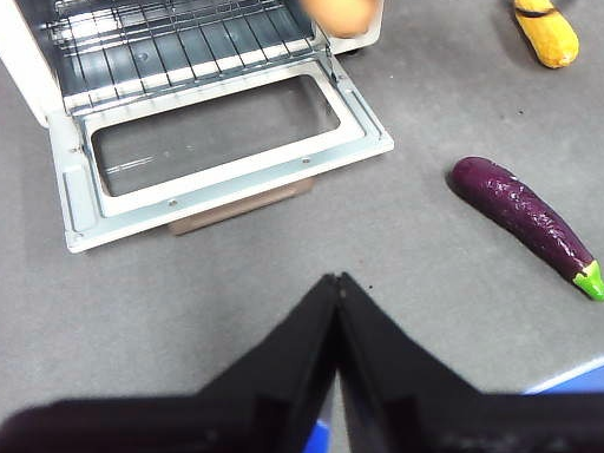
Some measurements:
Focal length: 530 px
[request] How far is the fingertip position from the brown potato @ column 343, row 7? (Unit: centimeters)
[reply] Roughly 27.7 cm.
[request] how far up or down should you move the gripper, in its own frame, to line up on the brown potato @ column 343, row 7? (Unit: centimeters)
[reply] Up by 5.5 cm.
